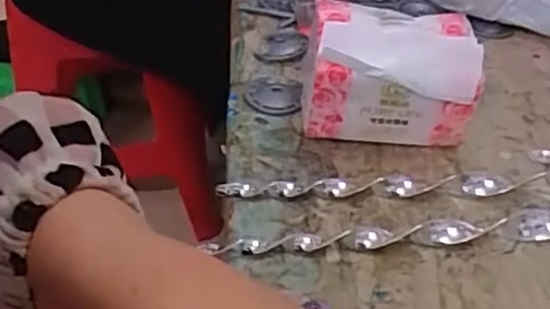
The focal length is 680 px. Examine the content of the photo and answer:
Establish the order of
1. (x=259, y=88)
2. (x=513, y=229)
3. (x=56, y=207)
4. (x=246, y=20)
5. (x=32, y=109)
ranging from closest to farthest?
(x=56, y=207) → (x=32, y=109) → (x=513, y=229) → (x=259, y=88) → (x=246, y=20)

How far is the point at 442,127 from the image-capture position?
55.5cm

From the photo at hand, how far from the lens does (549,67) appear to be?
69.9 cm

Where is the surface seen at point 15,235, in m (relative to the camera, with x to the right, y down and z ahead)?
(-0.084, 0.026, 0.223)

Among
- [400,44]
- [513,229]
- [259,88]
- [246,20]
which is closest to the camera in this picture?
[513,229]

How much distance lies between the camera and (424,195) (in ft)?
1.70

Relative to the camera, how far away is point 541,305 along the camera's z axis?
43.9 centimetres

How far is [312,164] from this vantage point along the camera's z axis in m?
0.55

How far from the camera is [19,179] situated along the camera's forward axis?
232 mm

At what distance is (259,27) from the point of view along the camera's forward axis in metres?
0.74

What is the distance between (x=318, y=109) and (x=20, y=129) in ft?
1.07

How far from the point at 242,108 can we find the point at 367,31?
135 mm

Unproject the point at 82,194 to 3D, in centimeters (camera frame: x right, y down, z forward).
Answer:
(-6.5, 1.4, 23.1)

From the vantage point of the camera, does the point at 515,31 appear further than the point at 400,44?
Yes

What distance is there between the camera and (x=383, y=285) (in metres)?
0.45

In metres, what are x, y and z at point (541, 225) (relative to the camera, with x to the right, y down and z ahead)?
(0.193, 0.052, 0.480)

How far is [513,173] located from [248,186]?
0.726 ft

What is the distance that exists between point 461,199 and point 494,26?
12.67 inches

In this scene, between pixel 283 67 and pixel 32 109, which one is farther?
pixel 283 67

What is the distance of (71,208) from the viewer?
0.23 metres

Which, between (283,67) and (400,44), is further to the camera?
(283,67)

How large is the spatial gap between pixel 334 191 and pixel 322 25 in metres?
0.13

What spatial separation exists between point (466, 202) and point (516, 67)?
239 mm
